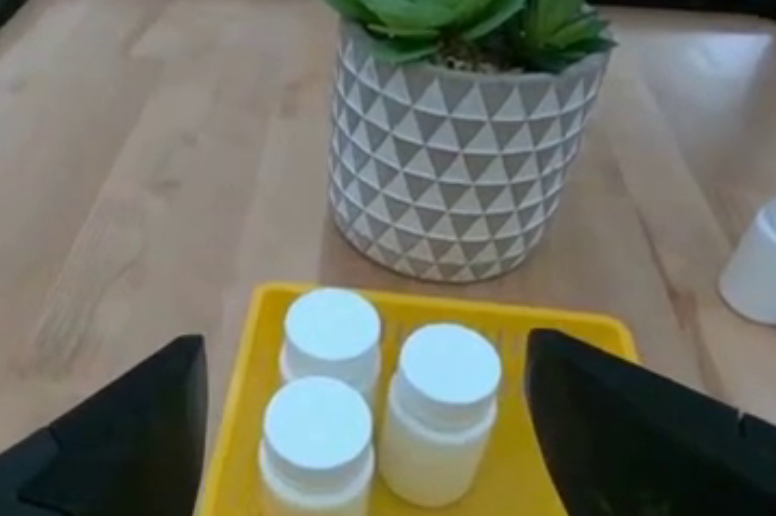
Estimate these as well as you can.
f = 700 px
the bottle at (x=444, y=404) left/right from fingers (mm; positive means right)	+39
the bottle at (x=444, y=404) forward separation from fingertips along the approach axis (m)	0.105
